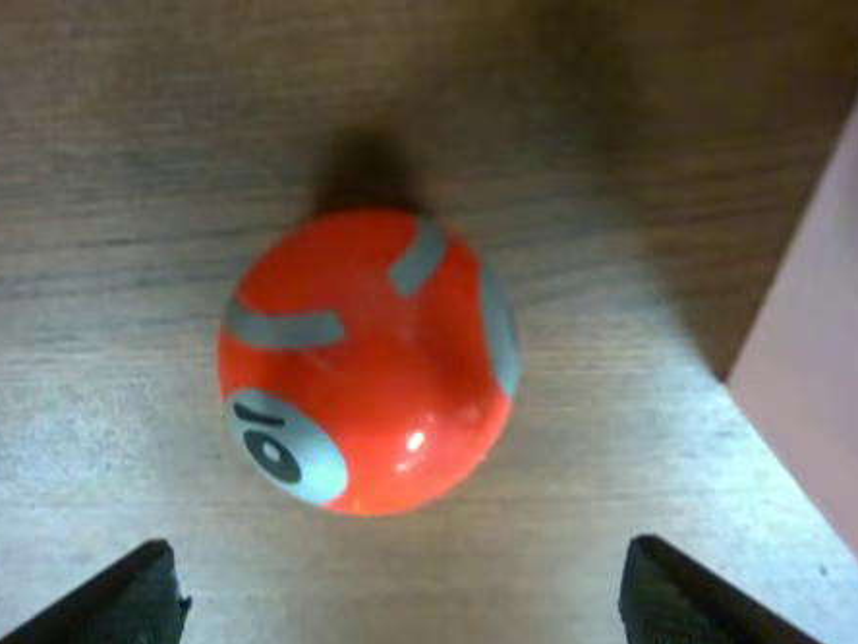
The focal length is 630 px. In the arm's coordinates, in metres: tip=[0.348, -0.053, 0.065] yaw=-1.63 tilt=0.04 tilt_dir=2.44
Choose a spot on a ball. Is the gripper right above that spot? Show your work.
Ball: at (370, 368)
Spot straight below the gripper: (406, 492)
Gap right in the picture ~ -0.006 m
Gap up in the picture ~ 0.024 m
Picture right, in the arm's axes = (cos(yaw), sin(yaw)) = (cos(-1.63), sin(-1.63)) = (-0.059, -0.998)
Picture up, in the arm's axes = (-sin(yaw), cos(yaw)) = (0.998, -0.059)
Move = gap right * picture right + gap up * picture up = -0.006 * (-0.059, -0.998) + 0.024 * (0.998, -0.059) = (0.024, 0.005) m
Target = tip + move = (0.348, -0.053) + (0.024, 0.005) = (0.372, -0.048) m
Distance to move = sqrt(0.024**2 + 0.005**2) = 0.025 m
Lined up (within 0.02 m)? 0.025 >= 0.02, so no
